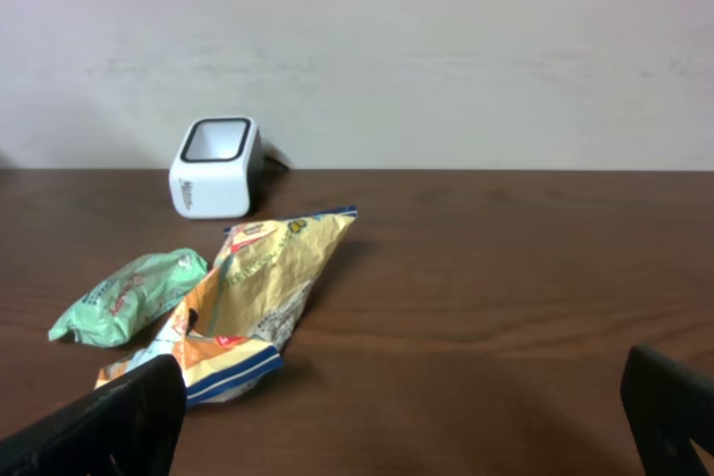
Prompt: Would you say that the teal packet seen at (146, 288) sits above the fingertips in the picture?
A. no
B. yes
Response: B

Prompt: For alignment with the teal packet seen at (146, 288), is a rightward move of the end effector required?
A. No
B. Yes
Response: A

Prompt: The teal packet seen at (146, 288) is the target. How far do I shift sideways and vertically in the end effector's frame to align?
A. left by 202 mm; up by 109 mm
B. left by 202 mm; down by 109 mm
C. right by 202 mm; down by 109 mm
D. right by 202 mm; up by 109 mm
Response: B

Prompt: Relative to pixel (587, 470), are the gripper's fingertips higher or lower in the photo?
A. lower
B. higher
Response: B

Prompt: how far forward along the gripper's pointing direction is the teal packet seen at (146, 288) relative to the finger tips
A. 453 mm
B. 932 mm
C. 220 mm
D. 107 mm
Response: C

